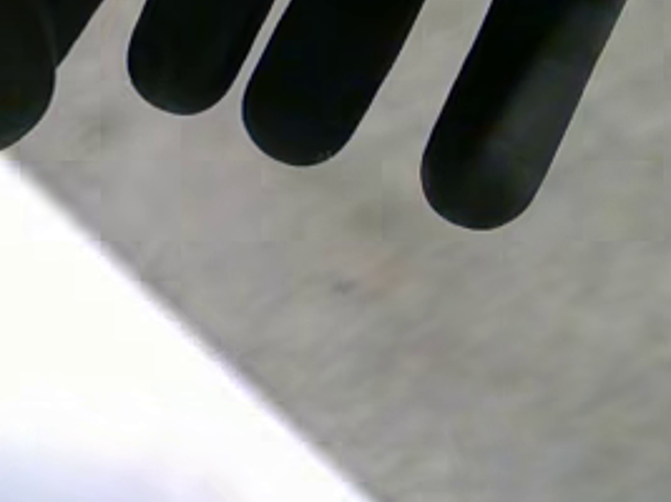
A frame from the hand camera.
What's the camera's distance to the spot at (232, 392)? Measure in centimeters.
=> 70.7 cm
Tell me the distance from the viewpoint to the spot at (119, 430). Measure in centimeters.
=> 57.0 cm
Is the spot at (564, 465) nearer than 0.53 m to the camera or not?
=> no
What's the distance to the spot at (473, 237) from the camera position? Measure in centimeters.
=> 68.2 cm
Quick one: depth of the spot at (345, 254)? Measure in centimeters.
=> 69.9 cm
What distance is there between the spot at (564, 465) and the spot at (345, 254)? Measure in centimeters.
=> 20.7 cm
